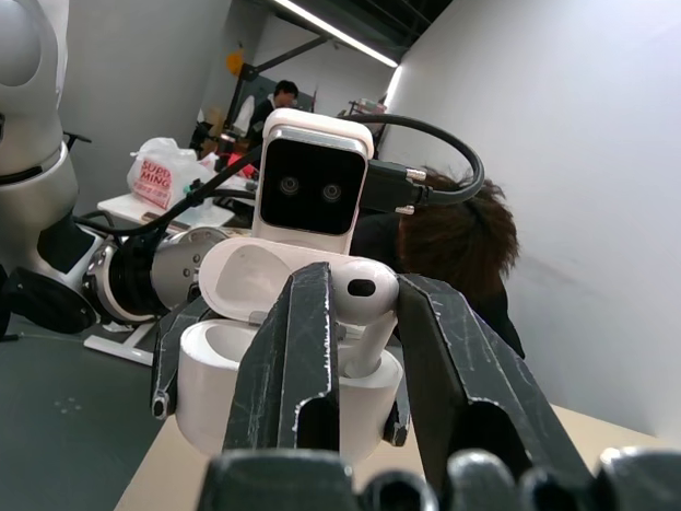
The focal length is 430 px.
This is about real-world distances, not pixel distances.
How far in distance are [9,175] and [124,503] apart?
0.21 metres

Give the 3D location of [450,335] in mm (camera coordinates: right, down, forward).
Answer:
(18, 13, 70)

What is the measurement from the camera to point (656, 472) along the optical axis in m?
0.05

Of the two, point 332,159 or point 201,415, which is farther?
point 332,159

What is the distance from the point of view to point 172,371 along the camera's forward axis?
10.8 centimetres

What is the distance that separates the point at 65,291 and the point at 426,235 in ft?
2.01

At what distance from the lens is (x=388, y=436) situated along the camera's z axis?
0.378 feet

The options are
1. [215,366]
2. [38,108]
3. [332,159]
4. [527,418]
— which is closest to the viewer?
[527,418]

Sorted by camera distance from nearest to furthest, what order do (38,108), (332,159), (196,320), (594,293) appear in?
(196,320)
(332,159)
(38,108)
(594,293)

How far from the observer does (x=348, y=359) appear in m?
0.12

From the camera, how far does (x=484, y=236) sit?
797mm

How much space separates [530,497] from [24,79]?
261 mm

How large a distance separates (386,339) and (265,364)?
5.2 centimetres

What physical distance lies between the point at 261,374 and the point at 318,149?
113 millimetres

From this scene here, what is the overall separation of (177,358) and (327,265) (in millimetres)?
48

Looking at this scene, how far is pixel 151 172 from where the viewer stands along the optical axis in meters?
1.33

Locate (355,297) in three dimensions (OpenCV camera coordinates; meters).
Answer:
(0.004, 0.009, 0.099)

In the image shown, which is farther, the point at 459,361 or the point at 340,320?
the point at 340,320

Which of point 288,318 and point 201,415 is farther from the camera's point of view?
point 201,415

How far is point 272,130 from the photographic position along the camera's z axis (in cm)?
16.5

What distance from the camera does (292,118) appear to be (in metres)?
0.17

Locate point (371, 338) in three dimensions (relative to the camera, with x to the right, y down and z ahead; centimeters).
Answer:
(0.8, 2.1, 11.1)

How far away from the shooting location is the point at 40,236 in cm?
27.6
